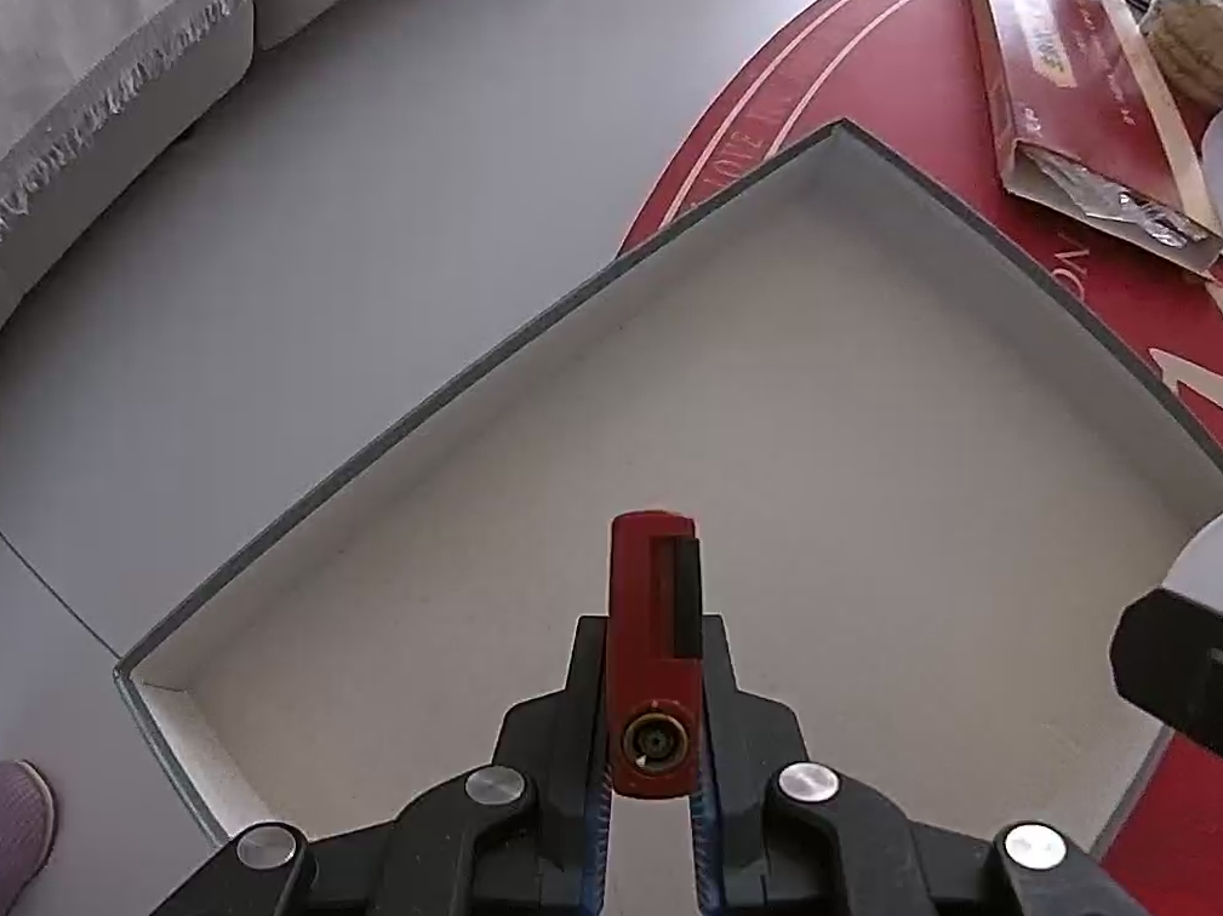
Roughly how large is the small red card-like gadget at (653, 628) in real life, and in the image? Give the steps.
Actual span: about 3.3 cm
Opposite edges: (653, 511), (653, 797)
Span in pixels = 797 - 511 = 286 px
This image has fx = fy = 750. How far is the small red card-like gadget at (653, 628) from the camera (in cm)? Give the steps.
Distance = focal length * actual span / span in pixels = 750 * 3.3 / 286 = 8.7 cm
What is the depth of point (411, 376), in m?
0.730
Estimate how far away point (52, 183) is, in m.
0.502
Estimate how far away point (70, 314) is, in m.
0.717
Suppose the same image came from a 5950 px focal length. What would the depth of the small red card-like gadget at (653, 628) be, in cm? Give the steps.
Distance = focal length * actual span / span in pixels = 5950 * 3.3 / 286 = 68.7 cm
